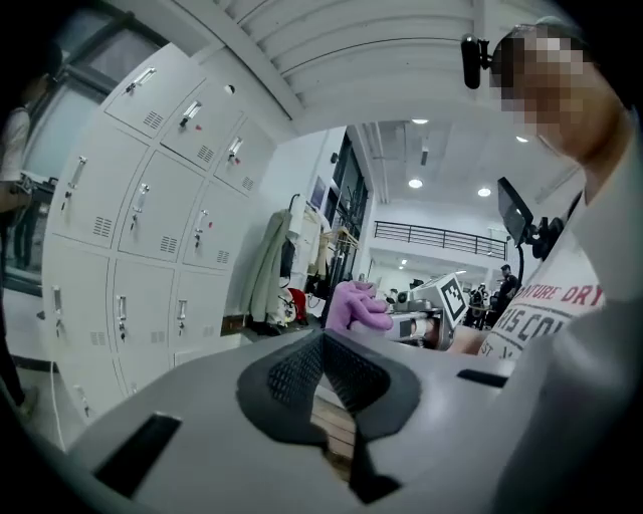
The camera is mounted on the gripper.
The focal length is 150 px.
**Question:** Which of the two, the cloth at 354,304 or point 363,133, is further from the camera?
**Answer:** Point 363,133.

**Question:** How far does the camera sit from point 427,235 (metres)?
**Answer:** Around 5.668m.

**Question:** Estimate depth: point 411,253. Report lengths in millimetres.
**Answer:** Around 5814mm.

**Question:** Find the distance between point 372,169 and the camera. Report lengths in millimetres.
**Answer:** Around 4701mm.

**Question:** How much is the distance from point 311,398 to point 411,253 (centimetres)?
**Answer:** Around 683.7cm.

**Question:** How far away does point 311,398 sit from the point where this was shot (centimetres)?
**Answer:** Around 8.4cm.

